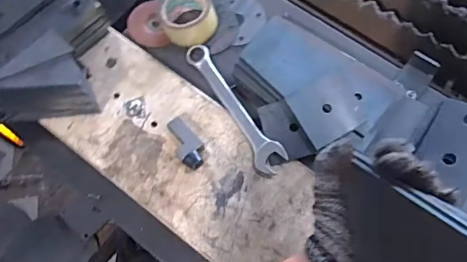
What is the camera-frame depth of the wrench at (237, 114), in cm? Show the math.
Opposite edges: (196, 45), (276, 173)
Actual span across the line of sight ≈ 25.6 cm
Span in the image = √((276 - 196)² + (173 - 45)²) = 151 px
Focal length ≈ 440 px
Depth = focal length · actual span / span in the image = 440 · 25.6 / 151 = 74.6 cm
